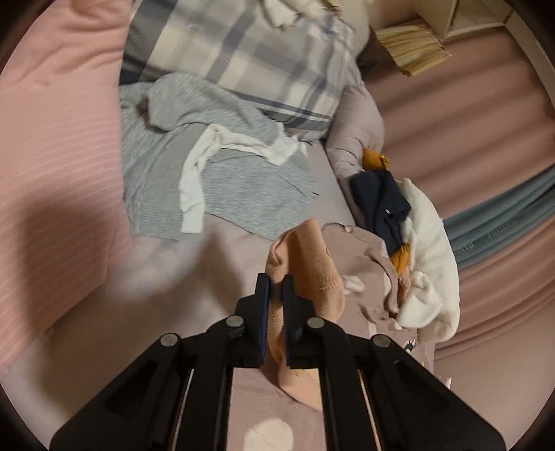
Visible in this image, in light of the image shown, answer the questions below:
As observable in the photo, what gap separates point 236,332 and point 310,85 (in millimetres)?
330

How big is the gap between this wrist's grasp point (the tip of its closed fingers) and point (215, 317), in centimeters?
7.0

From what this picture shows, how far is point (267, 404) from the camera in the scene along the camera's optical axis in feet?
0.497

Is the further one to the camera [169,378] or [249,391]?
[249,391]

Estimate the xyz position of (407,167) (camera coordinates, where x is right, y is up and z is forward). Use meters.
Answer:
(0.800, 0.369, 1.103)

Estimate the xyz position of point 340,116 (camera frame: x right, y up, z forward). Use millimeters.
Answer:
(179, 317, 534)

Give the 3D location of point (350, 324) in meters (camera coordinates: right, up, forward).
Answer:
(0.127, -0.169, 0.331)

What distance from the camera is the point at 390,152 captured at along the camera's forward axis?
1128 millimetres

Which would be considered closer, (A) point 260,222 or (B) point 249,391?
(B) point 249,391

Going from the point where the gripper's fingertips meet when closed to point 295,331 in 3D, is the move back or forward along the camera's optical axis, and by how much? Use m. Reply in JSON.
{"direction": "back", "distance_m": 0.056}

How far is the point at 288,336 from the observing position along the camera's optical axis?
7.4 centimetres

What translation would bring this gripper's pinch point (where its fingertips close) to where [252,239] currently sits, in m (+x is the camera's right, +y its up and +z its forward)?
(-0.028, 0.021, 0.102)

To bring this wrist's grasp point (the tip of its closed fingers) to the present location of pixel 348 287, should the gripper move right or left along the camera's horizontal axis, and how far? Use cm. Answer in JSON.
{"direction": "right", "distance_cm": 11.8}

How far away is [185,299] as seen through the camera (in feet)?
0.475

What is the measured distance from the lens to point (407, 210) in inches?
21.95

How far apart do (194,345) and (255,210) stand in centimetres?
18.4

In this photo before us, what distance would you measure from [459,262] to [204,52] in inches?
63.26

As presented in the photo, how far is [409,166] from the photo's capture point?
1093mm

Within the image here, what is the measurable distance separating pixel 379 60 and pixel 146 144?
4.776ft

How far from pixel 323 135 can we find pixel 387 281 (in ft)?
1.450

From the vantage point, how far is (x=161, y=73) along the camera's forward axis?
128mm

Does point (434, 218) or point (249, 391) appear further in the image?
point (434, 218)

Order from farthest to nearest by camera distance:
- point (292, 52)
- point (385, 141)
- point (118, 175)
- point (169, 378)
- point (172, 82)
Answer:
point (385, 141), point (292, 52), point (172, 82), point (118, 175), point (169, 378)

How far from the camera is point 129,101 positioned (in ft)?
0.415

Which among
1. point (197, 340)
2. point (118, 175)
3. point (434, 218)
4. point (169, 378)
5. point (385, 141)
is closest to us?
point (169, 378)

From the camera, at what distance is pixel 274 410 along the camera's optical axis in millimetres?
153

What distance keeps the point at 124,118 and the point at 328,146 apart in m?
0.550
